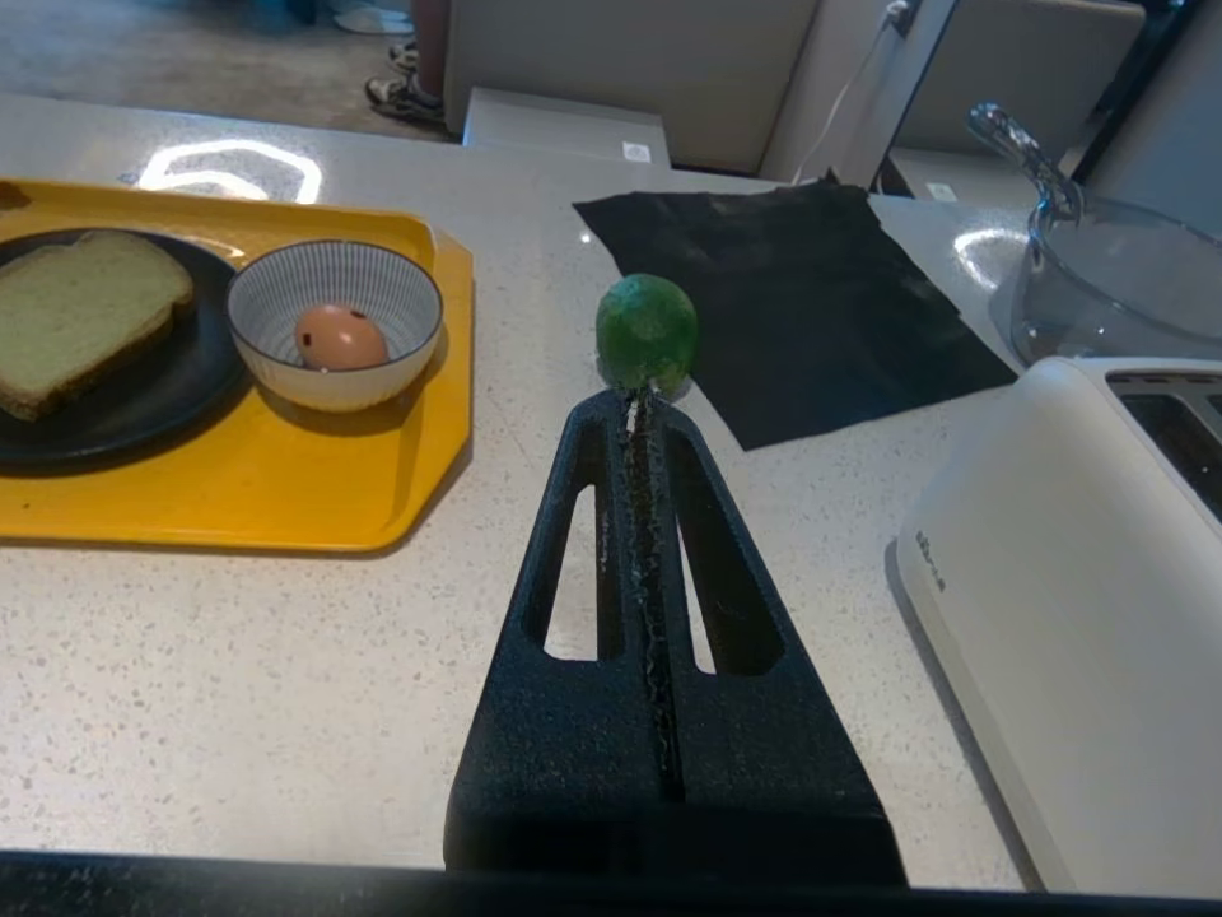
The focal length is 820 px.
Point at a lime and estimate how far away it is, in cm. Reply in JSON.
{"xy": [646, 333], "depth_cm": 48.0}
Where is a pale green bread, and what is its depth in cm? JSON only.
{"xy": [45, 313], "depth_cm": 46.1}
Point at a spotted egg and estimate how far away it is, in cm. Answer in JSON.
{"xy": [341, 336], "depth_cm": 44.9}
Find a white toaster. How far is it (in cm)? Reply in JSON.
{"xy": [1143, 599], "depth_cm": 28.6}
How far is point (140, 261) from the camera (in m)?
0.50
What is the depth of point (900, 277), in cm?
64.5
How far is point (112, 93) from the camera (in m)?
2.33
